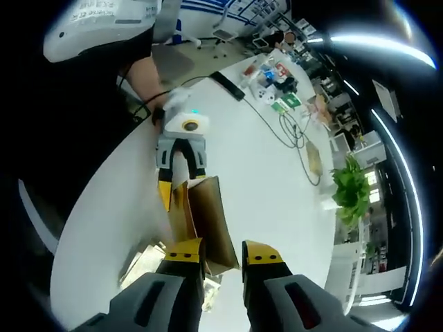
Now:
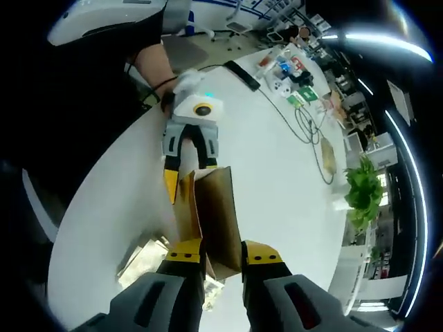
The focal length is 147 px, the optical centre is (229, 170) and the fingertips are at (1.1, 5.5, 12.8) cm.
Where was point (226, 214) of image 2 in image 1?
[216, 220]
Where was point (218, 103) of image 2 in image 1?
[204, 119]
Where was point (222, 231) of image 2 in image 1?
[214, 235]
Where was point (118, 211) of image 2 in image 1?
[117, 220]
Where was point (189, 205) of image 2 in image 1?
[184, 212]
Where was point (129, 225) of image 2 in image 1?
[127, 233]
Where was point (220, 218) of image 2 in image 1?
[211, 224]
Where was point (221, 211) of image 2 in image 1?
[212, 218]
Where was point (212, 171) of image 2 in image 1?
[202, 181]
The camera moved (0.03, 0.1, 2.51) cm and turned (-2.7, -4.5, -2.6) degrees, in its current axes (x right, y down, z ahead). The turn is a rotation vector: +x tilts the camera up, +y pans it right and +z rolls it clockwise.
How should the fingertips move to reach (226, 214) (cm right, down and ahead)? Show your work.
Same point in image 1: (216, 220)
Lens distortion: small
With the camera's turn undone = (216, 220) rotated by (2.7, 4.5, 2.6) degrees = (226, 212)
Disparity in y = 212 - 214 = -2 px, too small to triangulate
Estimated depth ≈ 14.0 cm
Right of the camera ≈ -0.3 cm
Down from the camera ≈ 4.4 cm
From the fingertips = (right, down, depth) - fingertips = (-0.3, 4.4, 14.0) - (1.1, 5.5, 12.8) = (-1.4, -1.1, 1.2) cm
If I closed now, would that point be between the fingertips? maybe
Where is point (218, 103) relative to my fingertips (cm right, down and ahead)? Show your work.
Same point in image 1: (204, 119)
Lens distortion: small
With the camera's turn undone = (204, 119) rotated by (2.7, 4.5, 2.6) degrees = (218, 111)
Disparity in y = 111 - 103 = 8 px, too small to triangulate
Estimated depth ≈ 19.2 cm
Right of the camera ≈ -1.5 cm
Down from the camera ≈ -9.5 cm
From the fingertips = (right, down, depth) - fingertips = (-1.5, -9.5, 19.2) - (1.1, 5.5, 12.8) = (-2.6, -15.0, 6.4) cm
If I closed now, would that point be between the fingertips? no
